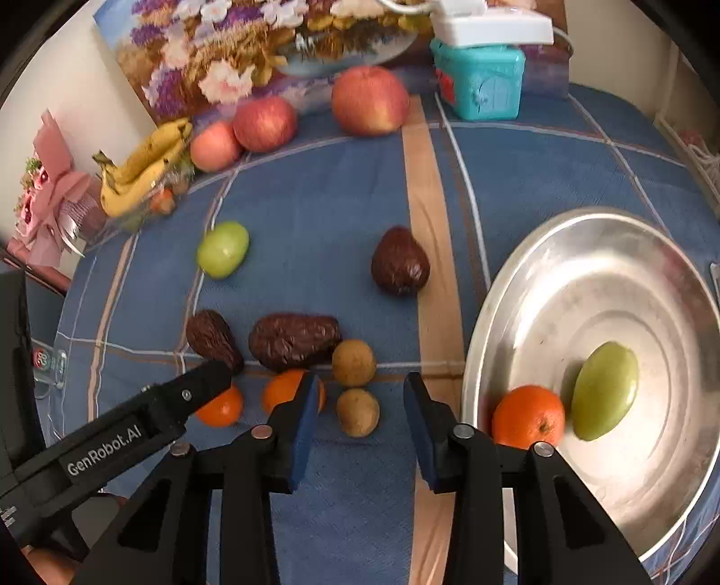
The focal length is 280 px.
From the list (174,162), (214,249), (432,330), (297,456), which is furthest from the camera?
(174,162)

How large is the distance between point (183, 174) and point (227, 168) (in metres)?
0.066

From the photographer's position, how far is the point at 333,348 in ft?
0.524

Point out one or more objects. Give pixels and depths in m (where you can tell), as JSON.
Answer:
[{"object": "blue plaid worktop", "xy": [315, 180], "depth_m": 0.224}, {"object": "small brown fruit", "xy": [358, 412], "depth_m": 0.135}, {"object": "metal plate", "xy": [675, 279]}]

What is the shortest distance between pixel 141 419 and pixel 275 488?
57 mm

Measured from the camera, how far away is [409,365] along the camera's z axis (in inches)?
6.09

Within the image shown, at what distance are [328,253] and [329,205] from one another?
0.045 metres

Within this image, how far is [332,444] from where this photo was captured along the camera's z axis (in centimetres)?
14.9

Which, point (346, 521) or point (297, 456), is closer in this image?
point (297, 456)

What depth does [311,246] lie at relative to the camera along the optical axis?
0.200 metres

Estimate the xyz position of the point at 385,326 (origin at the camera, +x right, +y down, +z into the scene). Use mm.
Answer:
(16, 11, 166)

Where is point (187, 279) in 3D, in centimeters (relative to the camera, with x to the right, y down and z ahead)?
(-17.1, -2.9, 23.6)

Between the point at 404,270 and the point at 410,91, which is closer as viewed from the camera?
the point at 404,270

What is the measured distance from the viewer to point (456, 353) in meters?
0.149

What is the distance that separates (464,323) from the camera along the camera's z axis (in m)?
0.154

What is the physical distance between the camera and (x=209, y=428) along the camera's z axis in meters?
0.174

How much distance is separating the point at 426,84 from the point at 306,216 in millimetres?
230

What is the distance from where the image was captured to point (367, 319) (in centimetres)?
17.0
